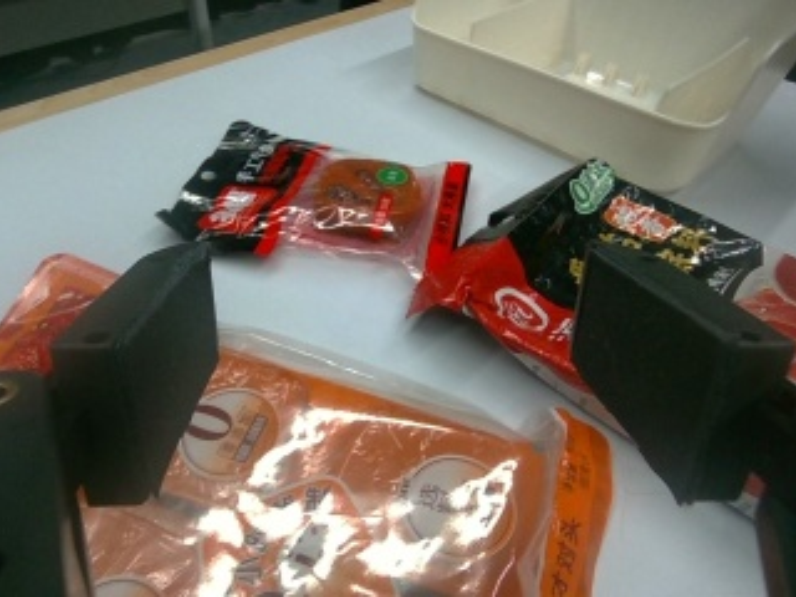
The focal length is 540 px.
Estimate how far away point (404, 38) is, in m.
0.498
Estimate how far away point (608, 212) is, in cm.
28.1
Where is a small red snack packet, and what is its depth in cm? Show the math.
Location: (279, 192)
Endpoints: (192, 178), (459, 227)
Size in pixels = sqrt((459 - 192)^2 + (227 - 178)^2) = 271 px
Actual size: about 15.4 cm
Distance = focal length * actual size / size in pixels = 540 * 15.4 / 271 = 30.7 cm
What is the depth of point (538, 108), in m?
0.347
